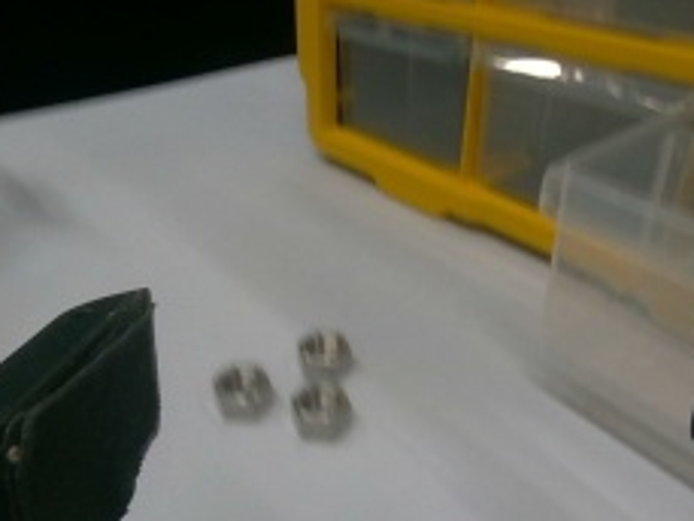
depth of the yellow organizer located at (447, 180)
Use centimeters.
38.5
distance from camera to point (353, 383) in centimeters?
27.2
Which one is deeper in the image, point (595, 325) or point (404, 40)?
point (404, 40)
